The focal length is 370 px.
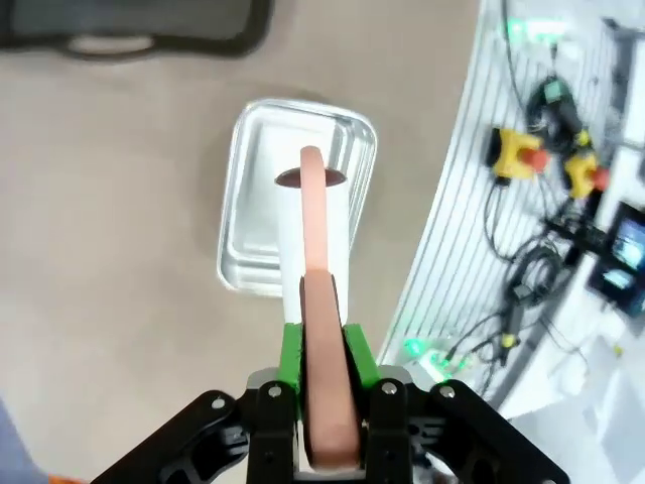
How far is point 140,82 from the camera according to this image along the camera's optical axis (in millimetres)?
290

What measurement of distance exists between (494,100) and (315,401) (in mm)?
620

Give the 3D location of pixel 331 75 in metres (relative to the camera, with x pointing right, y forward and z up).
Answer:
(0.009, 0.336, 0.171)

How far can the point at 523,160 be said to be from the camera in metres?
0.531

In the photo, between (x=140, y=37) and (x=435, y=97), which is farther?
(x=435, y=97)

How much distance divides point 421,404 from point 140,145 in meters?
0.330

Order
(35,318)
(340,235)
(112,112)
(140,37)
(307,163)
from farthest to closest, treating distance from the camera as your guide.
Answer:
1. (35,318)
2. (112,112)
3. (140,37)
4. (340,235)
5. (307,163)

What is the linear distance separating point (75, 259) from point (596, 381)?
5.337 ft

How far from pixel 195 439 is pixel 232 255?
304mm

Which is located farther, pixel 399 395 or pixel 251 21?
pixel 251 21

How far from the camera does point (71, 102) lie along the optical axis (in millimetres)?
276

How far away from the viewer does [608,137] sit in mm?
657

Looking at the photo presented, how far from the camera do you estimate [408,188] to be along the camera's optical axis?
1.355ft

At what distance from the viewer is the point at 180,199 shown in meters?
0.350

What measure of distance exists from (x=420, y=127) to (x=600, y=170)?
50.0 centimetres

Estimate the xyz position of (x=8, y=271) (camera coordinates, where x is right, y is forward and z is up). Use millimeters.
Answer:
(-372, 320, -29)

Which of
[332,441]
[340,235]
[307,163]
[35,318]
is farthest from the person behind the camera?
[35,318]

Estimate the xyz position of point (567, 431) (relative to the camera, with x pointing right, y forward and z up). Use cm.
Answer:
(151.3, 168.5, -112.8)

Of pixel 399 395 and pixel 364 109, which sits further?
pixel 364 109

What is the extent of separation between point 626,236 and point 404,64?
82.0 centimetres

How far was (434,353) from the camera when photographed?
0.733 metres

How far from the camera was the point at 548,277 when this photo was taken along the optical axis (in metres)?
0.765

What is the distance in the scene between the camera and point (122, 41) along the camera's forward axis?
266 mm
